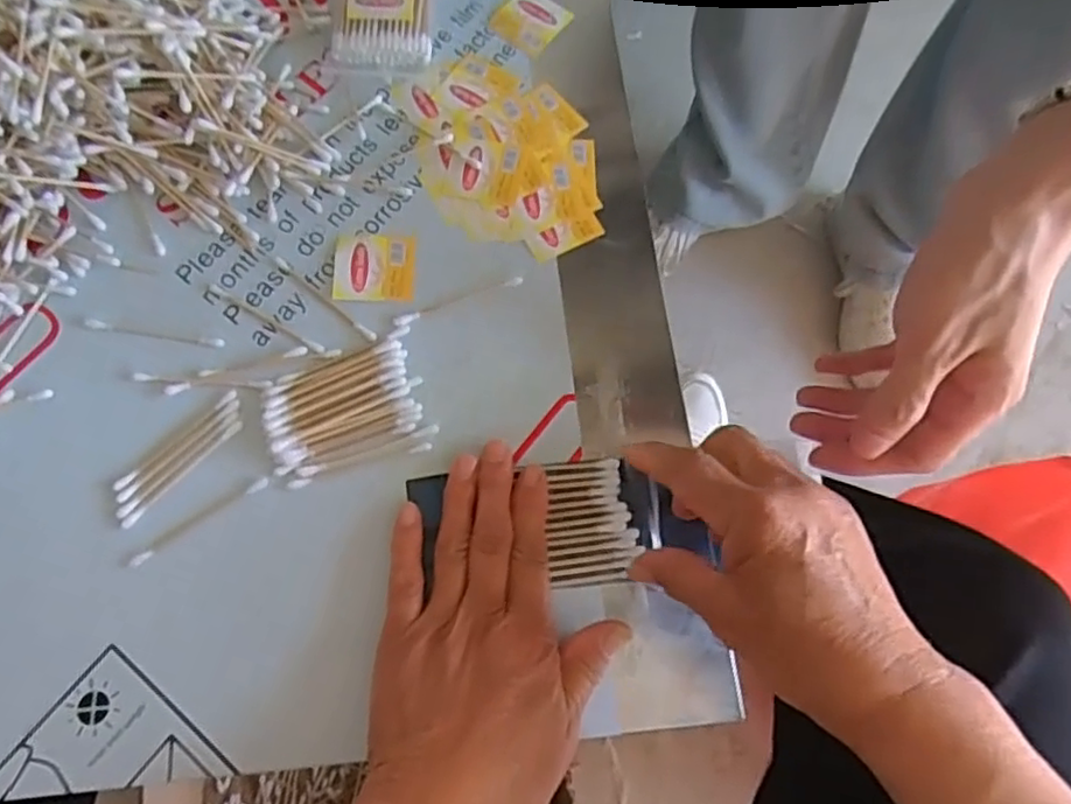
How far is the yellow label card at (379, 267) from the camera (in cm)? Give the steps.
Edges: (333, 269), (415, 268)
Actual span ~ 4.5 cm
Span in pixels = sqrt((415 - 333)**2 + (269 - 268)**2) = 82 px
Focal length ~ 730 px
Distance = focal length * actual span / span in pixels = 730 * 4.5 / 82 = 40.1 cm
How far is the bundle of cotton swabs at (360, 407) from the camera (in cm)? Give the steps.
Edges: (263, 431), (420, 381)
Actual span ~ 8.3 cm
Span in pixels = sqrt((420 - 263)**2 + (431 - 381)**2) = 165 px
Distance = focal length * actual span / span in pixels = 730 * 8.3 / 165 = 36.7 cm
